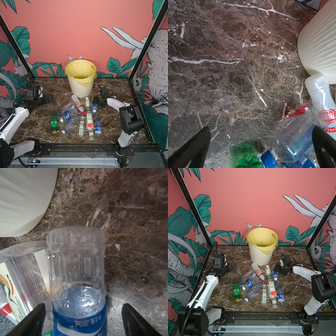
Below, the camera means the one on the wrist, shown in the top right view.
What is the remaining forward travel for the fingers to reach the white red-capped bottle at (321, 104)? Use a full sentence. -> The along-axis distance from the fingertips to the white red-capped bottle at (321, 104) works out to 0.146 m.
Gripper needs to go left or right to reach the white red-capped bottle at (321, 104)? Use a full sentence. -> The white red-capped bottle at (321, 104) lies to the gripper's right.
